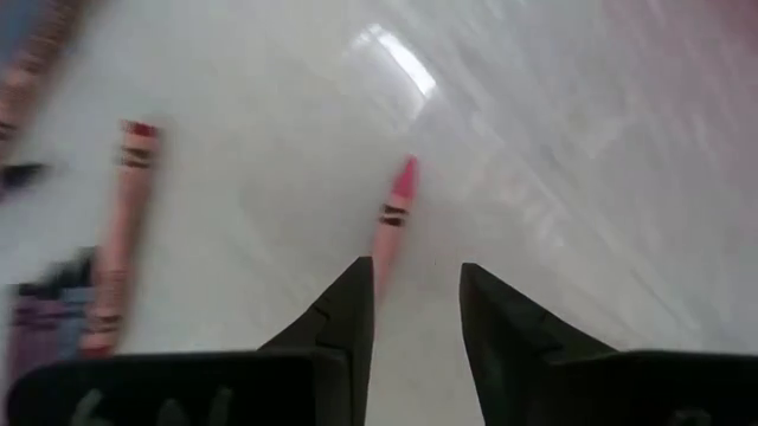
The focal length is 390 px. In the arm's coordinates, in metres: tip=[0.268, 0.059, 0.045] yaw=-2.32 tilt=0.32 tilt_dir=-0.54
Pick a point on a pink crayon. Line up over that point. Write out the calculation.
Pink crayon: at (392, 218)
Where the gripper would land: (418, 264)
Gap right in the image ≈ -0.009 m
Gap up in the image ≈ 0.017 m
Image right, in the arm's axes = (cos(yaw), sin(yaw)) = (cos(-2.32), sin(-2.32)) = (-0.681, -0.732)
Image up, in the arm's axes = (-sin(yaw), cos(yaw)) = (0.732, -0.681)
Move = gap right × image right + gap up × image up = -0.009 × (-0.681, -0.732) + 0.017 × (0.732, -0.681) = (0.019, -0.005) m
New position = tip + move = (0.268, 0.059) + (0.019, -0.005) = (0.287, 0.054) m
Distance to move = √(0.019² + (-0.005)²) = 0.01965 m
Lined up before moving (within 0.02 m)? 0.01965 < 0.02, so yes
